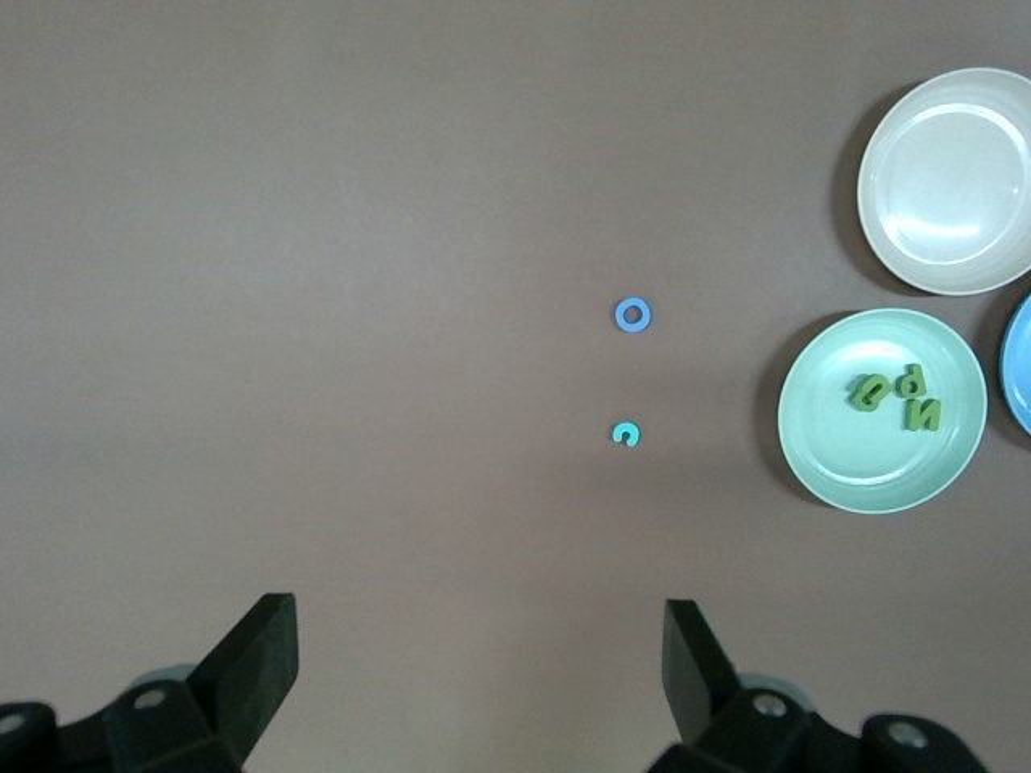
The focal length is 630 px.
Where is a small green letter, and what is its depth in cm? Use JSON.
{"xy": [875, 387], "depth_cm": 59.3}
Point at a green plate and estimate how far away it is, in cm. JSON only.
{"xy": [857, 458], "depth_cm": 61.2}
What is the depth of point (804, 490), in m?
0.624
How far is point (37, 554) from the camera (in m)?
0.643
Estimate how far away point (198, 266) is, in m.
0.599
